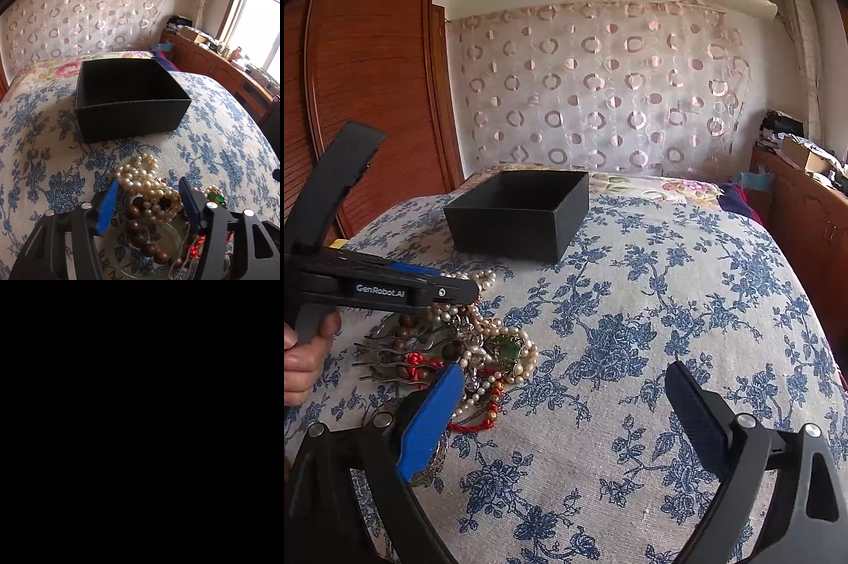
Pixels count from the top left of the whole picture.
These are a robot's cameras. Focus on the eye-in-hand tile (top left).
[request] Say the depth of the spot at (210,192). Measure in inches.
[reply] 5.0
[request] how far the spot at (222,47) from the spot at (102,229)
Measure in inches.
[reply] 76.5
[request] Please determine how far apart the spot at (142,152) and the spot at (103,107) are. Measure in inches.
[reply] 2.8
